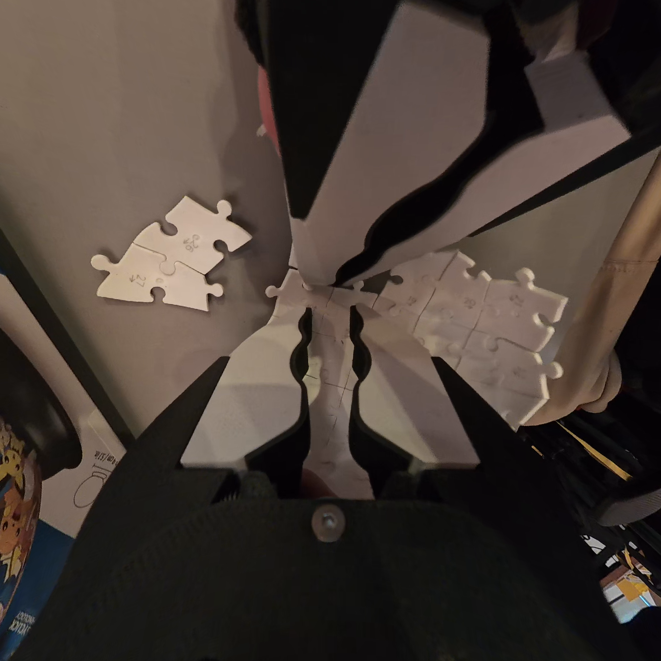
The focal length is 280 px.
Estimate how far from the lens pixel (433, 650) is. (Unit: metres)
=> 0.036 m
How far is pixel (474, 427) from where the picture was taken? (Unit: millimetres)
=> 70 mm
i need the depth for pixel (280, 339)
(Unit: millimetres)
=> 102 mm
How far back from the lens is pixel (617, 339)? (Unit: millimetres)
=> 272 mm
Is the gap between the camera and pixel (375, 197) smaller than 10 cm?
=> yep
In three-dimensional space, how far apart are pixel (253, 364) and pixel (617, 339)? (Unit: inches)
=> 14.0 in
